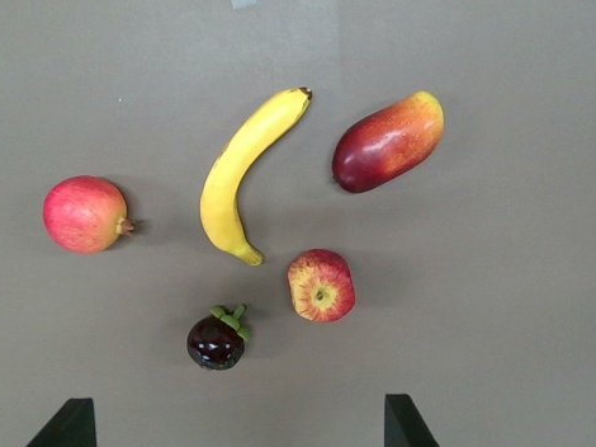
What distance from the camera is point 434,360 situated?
1.882ft

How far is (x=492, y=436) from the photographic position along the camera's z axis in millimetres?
601

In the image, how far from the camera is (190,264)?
0.537m

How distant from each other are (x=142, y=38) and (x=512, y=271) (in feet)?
1.510

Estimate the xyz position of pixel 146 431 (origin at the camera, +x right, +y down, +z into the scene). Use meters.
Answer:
(-0.185, 0.252, 0.587)

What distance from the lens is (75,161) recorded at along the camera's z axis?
504mm

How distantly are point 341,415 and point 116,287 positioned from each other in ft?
0.998

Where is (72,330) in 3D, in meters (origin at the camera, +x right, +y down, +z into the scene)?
(-0.259, 0.123, 0.551)

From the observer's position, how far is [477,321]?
1.848 ft

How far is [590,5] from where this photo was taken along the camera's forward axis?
0.486 metres

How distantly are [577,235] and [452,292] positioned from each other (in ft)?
0.478

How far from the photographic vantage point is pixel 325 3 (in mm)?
476

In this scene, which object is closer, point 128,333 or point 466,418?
point 128,333

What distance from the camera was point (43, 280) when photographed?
1.755ft

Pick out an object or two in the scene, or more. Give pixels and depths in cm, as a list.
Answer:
- banana (241, 170): 47.9 cm
- apple (321, 286): 48.0 cm
- fruits (216, 344): 50.6 cm

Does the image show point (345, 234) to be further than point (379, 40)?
Yes

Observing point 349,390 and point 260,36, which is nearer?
point 260,36

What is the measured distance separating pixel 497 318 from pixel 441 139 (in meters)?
0.214
